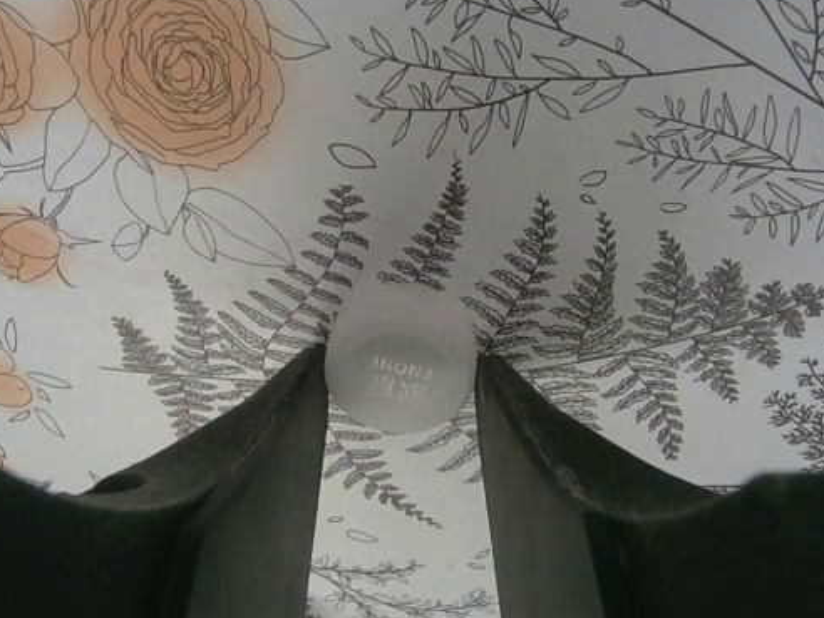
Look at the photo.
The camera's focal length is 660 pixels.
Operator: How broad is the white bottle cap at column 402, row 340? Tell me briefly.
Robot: The true width of the white bottle cap at column 402, row 340 is 3.1 cm.
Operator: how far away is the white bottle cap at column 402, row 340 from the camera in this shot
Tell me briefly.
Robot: Measured from the camera, the white bottle cap at column 402, row 340 is 13.3 cm away.
